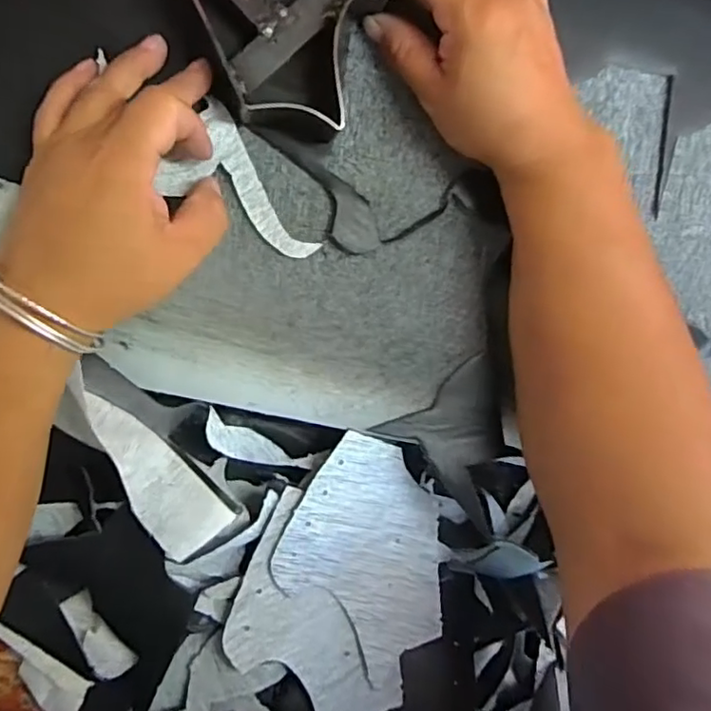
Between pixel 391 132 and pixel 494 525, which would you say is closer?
pixel 391 132

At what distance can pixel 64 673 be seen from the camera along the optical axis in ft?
1.082

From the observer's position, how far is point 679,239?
383 millimetres

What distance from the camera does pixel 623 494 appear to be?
0.302m

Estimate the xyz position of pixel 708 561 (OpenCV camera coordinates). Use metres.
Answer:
(0.156, 0.091, 0.283)

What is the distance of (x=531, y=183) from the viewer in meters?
0.305

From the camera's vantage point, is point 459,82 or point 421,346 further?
point 421,346

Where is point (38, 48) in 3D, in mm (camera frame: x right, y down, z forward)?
(-160, -155, 293)

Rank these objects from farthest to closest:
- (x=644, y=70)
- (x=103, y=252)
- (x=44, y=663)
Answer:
(x=644, y=70) → (x=44, y=663) → (x=103, y=252)

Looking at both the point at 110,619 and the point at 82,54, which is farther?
the point at 110,619

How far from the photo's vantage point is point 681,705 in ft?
0.778

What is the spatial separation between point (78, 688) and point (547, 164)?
0.368 metres

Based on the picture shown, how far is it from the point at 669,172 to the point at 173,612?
1.266 feet

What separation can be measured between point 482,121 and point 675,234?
0.162 m

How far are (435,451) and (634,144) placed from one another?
8.68 inches

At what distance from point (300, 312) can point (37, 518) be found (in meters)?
0.189

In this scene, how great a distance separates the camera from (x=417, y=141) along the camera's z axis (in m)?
0.345

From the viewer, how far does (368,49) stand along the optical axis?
0.333 m

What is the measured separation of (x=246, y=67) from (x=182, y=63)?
36 millimetres

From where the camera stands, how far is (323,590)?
1.174ft

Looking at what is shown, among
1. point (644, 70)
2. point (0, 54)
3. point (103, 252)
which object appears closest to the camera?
point (103, 252)

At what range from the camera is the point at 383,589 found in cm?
36.7

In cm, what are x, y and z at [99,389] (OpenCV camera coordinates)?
(-13.6, 1.8, 31.7)
